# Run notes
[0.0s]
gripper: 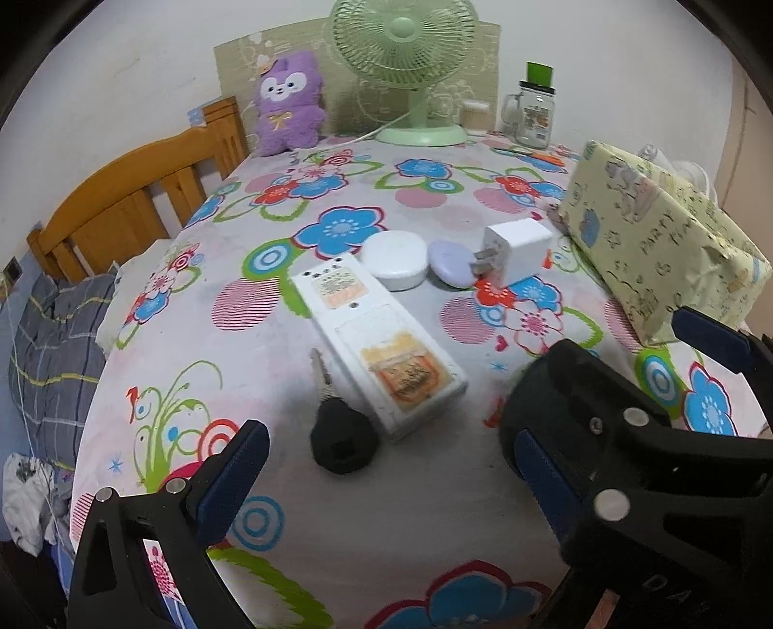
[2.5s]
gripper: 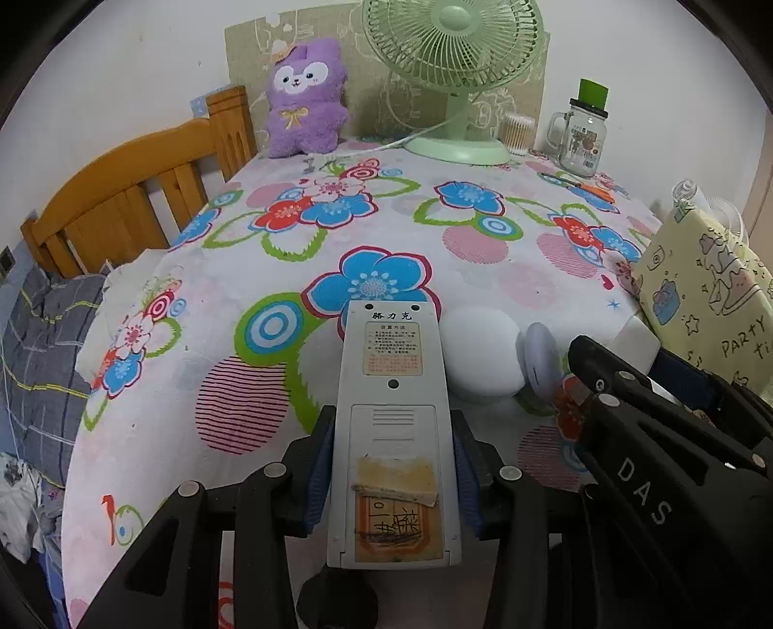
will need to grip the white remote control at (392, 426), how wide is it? ~43 mm
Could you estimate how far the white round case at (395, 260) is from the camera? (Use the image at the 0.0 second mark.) ~189 mm
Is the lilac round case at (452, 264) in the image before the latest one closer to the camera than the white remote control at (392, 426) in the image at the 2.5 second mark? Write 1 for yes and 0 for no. 0
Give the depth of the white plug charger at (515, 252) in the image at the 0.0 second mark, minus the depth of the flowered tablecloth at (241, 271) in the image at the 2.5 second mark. -32 mm
